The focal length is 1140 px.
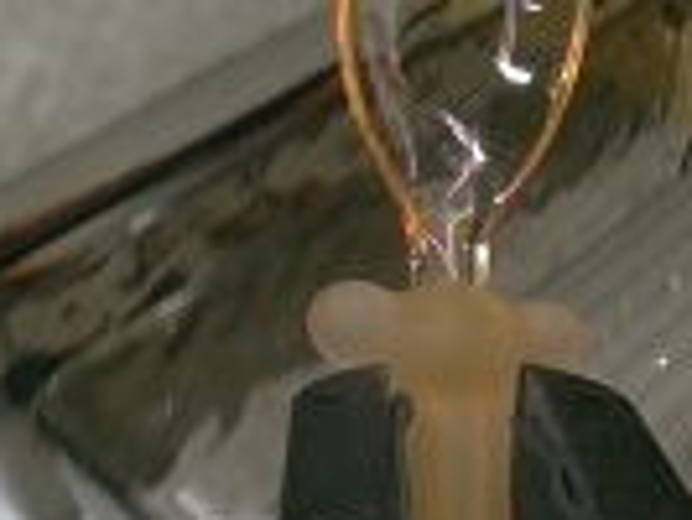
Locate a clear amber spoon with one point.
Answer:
(460, 143)

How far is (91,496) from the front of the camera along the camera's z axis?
212mm

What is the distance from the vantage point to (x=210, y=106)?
430 mm

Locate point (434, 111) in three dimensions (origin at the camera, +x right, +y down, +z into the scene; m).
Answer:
(0.008, -0.014, 0.111)

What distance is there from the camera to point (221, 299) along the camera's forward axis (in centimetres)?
24.9

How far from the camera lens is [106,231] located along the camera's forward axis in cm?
37.9

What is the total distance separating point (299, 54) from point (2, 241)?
14.0 cm

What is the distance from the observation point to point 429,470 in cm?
9.1

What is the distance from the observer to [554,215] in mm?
329

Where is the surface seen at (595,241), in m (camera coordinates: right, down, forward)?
(0.076, -0.005, 0.349)

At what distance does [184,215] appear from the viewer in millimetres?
265

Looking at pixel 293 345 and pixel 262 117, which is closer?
pixel 293 345

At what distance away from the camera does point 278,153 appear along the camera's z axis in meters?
0.278

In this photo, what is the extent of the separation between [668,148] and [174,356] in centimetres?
18.4

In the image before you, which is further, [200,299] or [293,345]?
[293,345]

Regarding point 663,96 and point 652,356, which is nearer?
point 652,356

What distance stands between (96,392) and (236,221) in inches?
2.44

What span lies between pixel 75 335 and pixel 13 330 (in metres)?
0.015
